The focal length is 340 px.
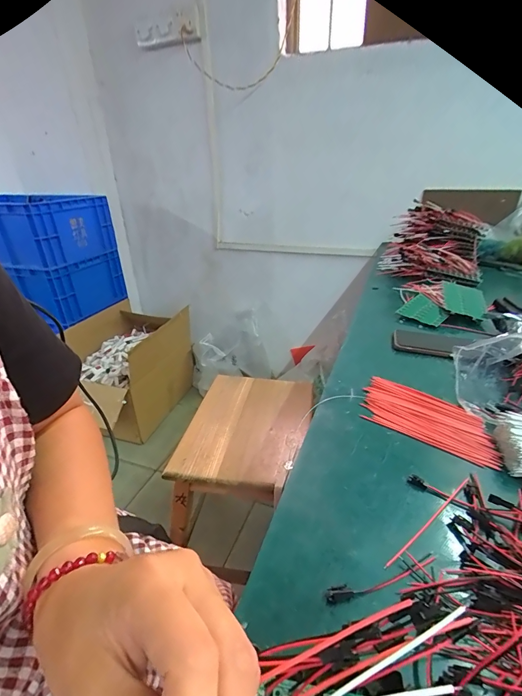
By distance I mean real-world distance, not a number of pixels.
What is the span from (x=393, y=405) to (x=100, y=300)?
146.3 centimetres

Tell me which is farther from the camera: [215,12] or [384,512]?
[215,12]

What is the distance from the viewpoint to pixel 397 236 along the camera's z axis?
1.072 m

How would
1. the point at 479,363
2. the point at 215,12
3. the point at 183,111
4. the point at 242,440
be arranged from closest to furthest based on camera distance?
the point at 479,363, the point at 242,440, the point at 215,12, the point at 183,111

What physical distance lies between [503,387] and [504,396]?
13mm

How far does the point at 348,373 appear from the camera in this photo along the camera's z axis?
0.529m

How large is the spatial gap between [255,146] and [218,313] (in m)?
0.731

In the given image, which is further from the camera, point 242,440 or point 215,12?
point 215,12

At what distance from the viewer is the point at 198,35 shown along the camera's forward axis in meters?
1.286

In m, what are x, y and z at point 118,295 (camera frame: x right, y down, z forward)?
(-0.665, -0.236, 1.611)

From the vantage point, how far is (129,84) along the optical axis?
1445 millimetres

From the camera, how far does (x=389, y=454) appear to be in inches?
14.76

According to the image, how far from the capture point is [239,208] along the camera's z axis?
153.6cm

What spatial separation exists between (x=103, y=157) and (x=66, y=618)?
1856mm

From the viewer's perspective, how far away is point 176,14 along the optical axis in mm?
1262

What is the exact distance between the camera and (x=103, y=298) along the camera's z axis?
1.569 m

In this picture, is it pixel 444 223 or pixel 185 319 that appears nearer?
pixel 444 223

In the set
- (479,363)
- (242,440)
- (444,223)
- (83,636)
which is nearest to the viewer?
(83,636)

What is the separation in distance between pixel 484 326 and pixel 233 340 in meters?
1.149

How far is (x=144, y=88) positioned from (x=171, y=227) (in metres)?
0.517

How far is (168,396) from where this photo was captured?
146.7 cm

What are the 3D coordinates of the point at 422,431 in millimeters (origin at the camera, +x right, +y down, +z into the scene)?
(196, 103, 412)

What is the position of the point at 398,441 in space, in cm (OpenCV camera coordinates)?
(15.9, 11.0, 39.2)
